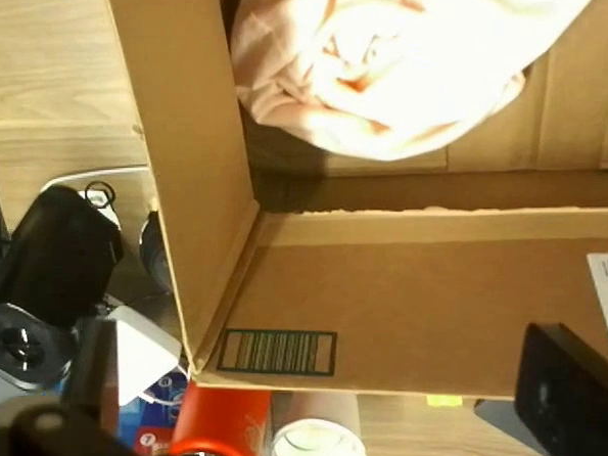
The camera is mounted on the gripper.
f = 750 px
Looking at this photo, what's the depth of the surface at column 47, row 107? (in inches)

The depth is 26.8 inches.

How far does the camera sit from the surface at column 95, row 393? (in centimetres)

Around 12.2 centimetres.

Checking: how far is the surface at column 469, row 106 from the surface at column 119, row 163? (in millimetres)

That's roughly 327 millimetres.

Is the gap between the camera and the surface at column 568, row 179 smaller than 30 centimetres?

nope

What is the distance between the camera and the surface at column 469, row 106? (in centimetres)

I'd estimate 57.3 centimetres.

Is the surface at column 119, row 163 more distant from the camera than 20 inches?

yep

